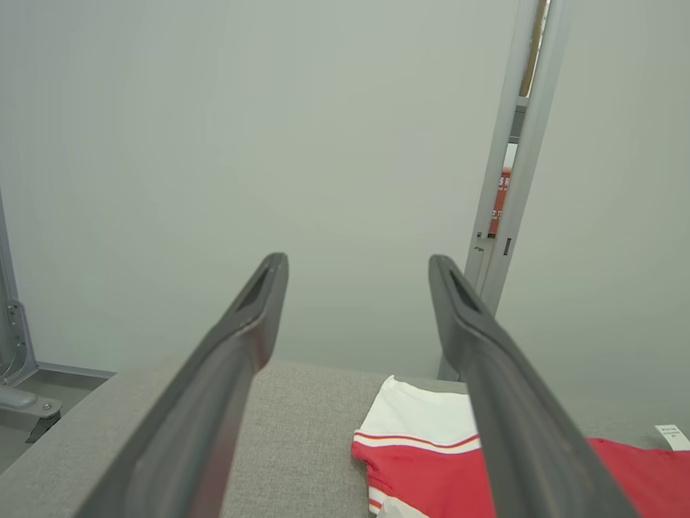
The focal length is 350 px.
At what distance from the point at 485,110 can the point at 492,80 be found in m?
0.05

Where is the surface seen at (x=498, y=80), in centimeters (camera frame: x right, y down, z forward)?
(27.0, -31.4, 60.1)

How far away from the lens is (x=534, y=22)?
567mm

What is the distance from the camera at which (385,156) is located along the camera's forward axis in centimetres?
65.4

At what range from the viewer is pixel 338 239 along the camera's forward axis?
710 mm

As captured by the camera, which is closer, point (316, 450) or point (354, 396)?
point (316, 450)

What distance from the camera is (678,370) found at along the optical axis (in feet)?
2.44

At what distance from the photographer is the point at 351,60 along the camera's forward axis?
60.6 centimetres

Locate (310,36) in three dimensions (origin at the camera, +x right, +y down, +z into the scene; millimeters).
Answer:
(-60, -389, 597)

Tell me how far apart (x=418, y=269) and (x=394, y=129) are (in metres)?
0.28

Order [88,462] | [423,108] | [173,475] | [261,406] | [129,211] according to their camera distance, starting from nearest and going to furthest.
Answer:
[173,475] → [88,462] → [261,406] → [423,108] → [129,211]

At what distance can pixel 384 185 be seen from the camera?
672mm

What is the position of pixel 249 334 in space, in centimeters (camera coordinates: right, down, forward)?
(-2.1, 1.7, 7.9)

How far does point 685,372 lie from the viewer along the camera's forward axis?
29.22 inches

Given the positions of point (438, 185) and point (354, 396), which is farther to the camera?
point (438, 185)

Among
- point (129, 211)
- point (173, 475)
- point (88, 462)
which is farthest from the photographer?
point (129, 211)

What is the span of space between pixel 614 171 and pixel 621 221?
99 millimetres

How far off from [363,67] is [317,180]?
0.21 metres

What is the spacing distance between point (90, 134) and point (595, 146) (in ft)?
3.12

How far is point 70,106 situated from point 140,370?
1.814ft

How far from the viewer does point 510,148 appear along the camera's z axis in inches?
25.11

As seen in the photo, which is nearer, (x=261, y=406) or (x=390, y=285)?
(x=261, y=406)

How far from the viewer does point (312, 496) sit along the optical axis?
11.58 inches
